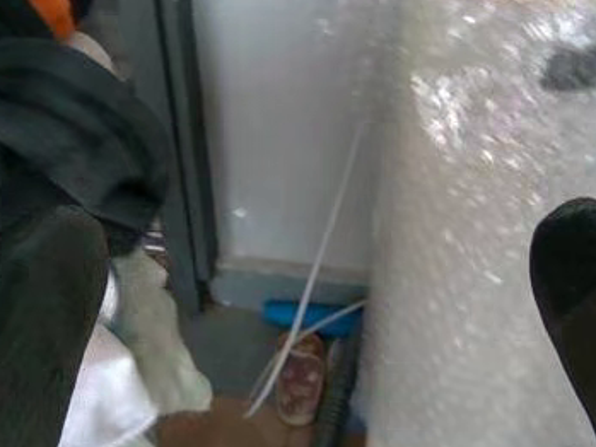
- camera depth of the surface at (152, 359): 35.6 cm.
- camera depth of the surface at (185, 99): 93.8 cm.
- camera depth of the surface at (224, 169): 105.7 cm.
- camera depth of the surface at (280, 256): 115.0 cm.
